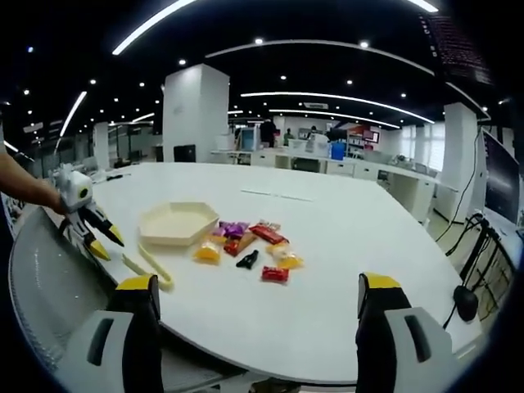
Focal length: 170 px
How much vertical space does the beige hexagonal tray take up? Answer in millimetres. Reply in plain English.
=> Its top is 34 millimeters up.
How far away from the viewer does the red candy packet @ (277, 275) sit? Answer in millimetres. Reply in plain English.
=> 262 millimeters or so.
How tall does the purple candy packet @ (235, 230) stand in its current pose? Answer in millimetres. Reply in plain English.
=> It stands 22 millimeters high.
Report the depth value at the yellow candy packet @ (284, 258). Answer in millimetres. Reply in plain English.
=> Roughly 302 millimeters from the viewpoint.
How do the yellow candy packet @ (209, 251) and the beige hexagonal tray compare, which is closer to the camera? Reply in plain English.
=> the yellow candy packet
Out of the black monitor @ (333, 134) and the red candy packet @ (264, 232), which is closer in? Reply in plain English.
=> The closer one is the red candy packet.
